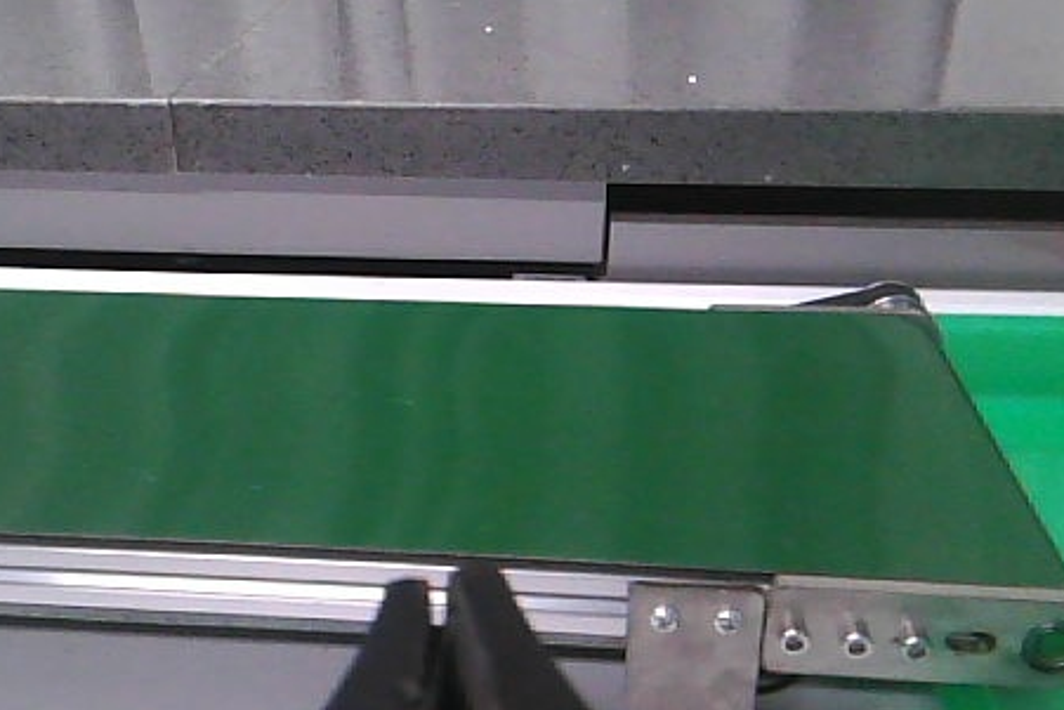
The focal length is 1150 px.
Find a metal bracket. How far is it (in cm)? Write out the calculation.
Location: (690, 633)
Edges: (629, 684), (757, 689)
Size in the image = √((757 - 629)² + (689 - 684)²) = 128 px
Real size ≈ 3.2 cm
Depth = focal length × real size / size in the image = 1150 × 3.2 / 128 = 28.8 cm
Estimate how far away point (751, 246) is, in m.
0.58
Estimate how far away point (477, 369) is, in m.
0.38
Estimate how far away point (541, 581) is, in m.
0.29
